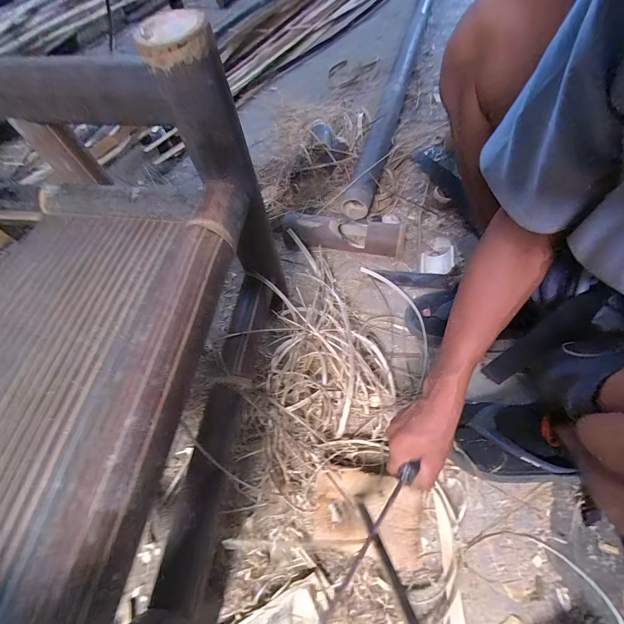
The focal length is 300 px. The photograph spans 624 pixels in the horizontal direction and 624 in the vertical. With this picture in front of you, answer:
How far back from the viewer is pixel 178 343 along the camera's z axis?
30.7 centimetres

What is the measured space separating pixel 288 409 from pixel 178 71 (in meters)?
0.49

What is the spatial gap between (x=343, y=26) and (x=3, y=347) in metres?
1.54

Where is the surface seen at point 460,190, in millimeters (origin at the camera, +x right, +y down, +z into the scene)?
(390, -320, 795)

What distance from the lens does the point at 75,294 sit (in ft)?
1.14

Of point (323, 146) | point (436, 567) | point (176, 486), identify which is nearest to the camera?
point (436, 567)

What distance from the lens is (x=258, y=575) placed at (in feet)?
1.55

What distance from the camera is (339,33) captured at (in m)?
1.19

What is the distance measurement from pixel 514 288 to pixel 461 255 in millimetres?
401

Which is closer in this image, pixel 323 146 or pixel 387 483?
pixel 387 483

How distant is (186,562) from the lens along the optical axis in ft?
1.37

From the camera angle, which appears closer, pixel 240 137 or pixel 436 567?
pixel 240 137

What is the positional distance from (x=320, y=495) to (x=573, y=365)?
399mm

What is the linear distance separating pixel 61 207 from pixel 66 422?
1.015 feet

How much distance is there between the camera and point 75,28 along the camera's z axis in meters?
0.83

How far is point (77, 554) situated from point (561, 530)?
0.63 metres

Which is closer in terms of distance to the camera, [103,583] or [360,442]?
[103,583]

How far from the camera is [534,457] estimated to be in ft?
1.56

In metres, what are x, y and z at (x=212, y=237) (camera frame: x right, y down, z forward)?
(-0.120, -0.090, 0.367)

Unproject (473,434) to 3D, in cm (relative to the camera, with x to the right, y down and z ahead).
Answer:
(27.7, 20.9, 51.9)

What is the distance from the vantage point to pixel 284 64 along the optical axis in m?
1.15

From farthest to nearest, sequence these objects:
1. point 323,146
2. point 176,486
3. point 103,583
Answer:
point 323,146, point 176,486, point 103,583

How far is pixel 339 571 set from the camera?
1.542 ft
